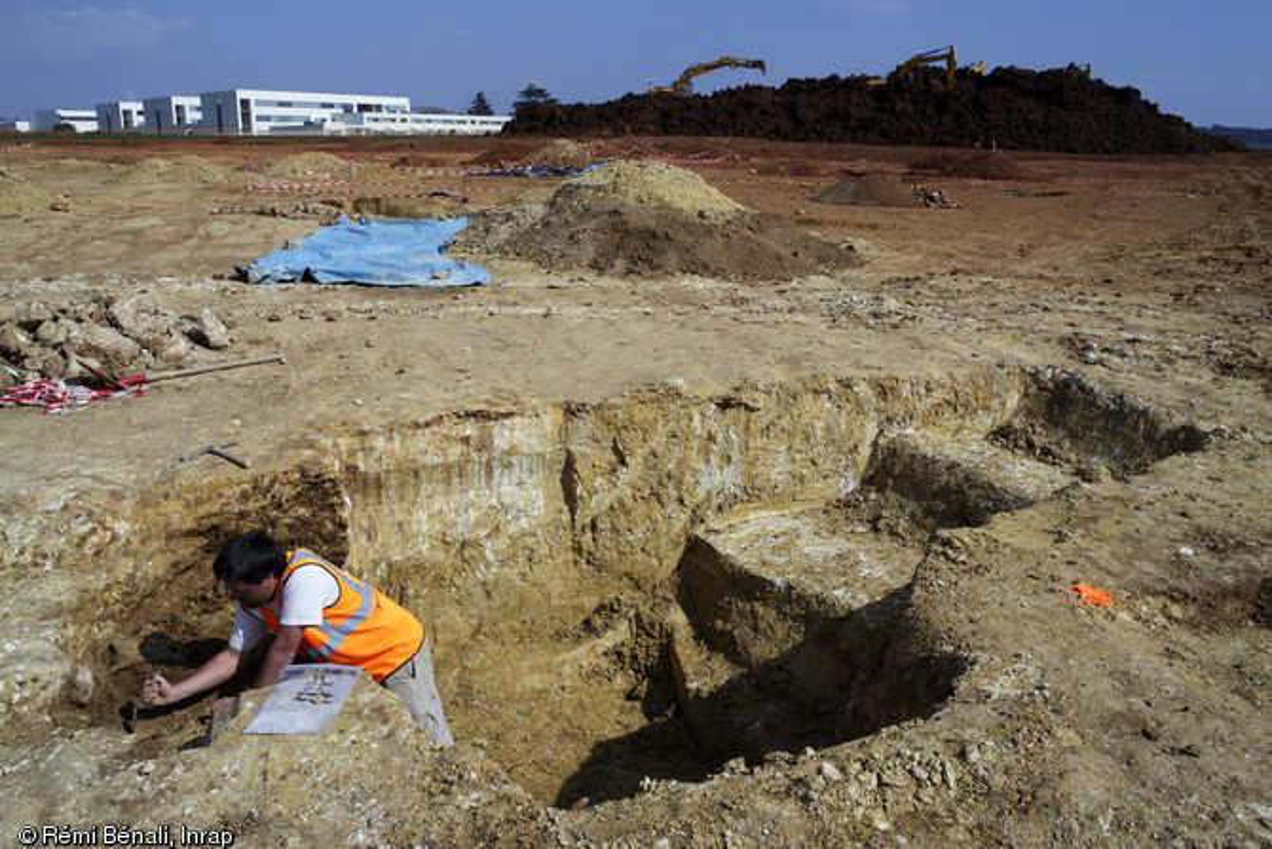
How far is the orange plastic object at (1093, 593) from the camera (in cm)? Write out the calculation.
Edge pixels: (1069, 588), (1111, 603)
Physical size ≈ 22.4 cm
Apparent size = √((1111 - 1069)² + (603 - 588)²) = 45 px
Focal length ≈ 790 px
Distance = focal length · physical size / apparent size = 790 · 22.4 / 45 = 393.2 cm
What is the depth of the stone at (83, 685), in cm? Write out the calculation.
Edge pixels: (81, 664), (81, 706)
Physical size ≈ 19.9 cm
Apparent size = 706 - 664 = 42 px
Distance = focal length · physical size / apparent size = 790 · 19.9 / 42 = 374.3 cm
